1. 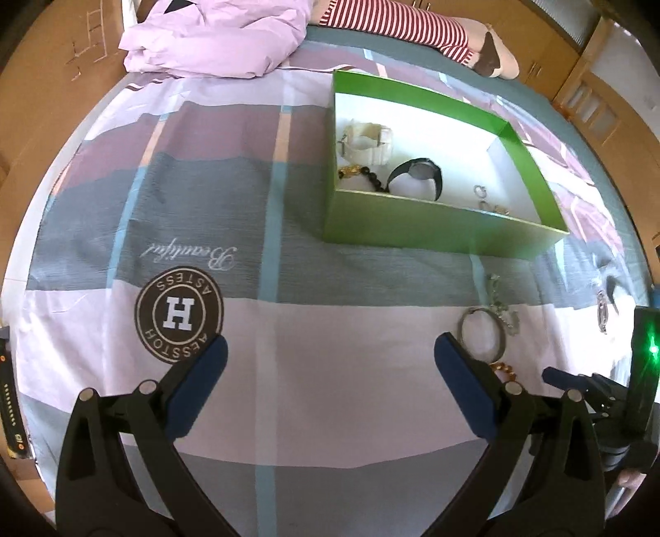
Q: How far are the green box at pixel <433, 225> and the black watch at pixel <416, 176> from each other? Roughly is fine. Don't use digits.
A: Ten centimetres
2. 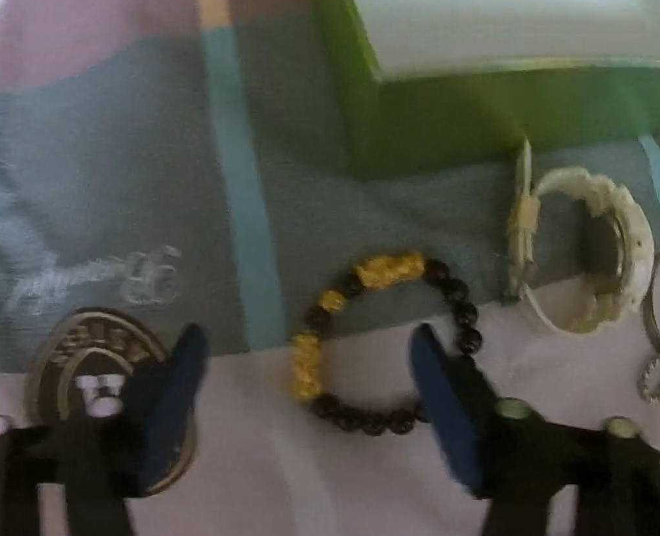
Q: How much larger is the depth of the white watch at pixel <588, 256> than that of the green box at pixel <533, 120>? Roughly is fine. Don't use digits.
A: Three centimetres
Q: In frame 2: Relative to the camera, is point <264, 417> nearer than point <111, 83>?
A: Yes
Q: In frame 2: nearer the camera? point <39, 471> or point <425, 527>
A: Point <39, 471>
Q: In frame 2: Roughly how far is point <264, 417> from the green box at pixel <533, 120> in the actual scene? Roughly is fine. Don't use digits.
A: Fourteen centimetres
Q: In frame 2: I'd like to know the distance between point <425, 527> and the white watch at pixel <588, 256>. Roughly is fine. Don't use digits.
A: Thirteen centimetres
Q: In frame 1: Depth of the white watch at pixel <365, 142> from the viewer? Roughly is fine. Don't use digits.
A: Twenty-six centimetres
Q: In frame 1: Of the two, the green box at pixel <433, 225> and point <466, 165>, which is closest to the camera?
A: The green box at pixel <433, 225>
